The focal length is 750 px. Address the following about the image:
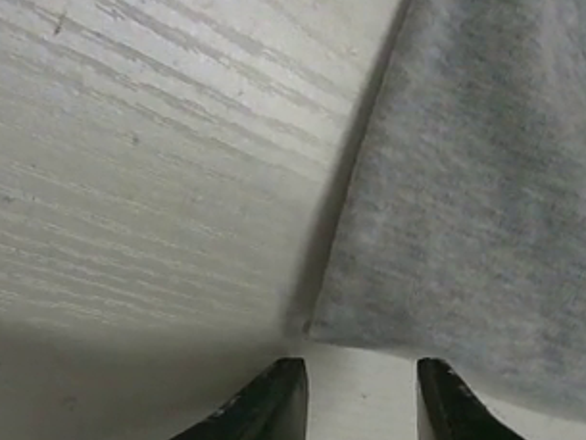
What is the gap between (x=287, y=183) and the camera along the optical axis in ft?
0.468

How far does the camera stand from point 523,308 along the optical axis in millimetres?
171

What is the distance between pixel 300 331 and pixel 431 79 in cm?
5.8

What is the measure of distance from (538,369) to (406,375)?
0.035m

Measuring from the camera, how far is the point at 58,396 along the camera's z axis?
127mm

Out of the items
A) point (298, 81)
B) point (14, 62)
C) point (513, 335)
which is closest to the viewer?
point (14, 62)

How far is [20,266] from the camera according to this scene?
4.70 inches

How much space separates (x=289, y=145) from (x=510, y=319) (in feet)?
0.229

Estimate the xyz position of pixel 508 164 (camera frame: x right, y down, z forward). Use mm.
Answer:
(47, -12, 162)

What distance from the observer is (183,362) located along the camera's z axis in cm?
13.8

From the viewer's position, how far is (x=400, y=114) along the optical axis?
15.0 centimetres

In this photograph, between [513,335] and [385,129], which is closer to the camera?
[385,129]

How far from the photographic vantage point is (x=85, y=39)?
0.389 ft

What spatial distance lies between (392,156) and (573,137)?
4.5 centimetres

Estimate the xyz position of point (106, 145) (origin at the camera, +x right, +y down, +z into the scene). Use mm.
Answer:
(-29, -11, 123)

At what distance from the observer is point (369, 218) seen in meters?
0.149

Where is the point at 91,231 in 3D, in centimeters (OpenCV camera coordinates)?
(-3.2, 0.2, 12.4)

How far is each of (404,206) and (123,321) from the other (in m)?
0.060

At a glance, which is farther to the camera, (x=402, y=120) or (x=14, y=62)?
(x=402, y=120)

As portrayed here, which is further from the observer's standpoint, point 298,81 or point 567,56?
point 567,56

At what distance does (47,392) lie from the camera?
0.412ft

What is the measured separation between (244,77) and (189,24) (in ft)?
0.043

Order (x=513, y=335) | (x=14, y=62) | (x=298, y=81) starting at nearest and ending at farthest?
(x=14, y=62) → (x=298, y=81) → (x=513, y=335)
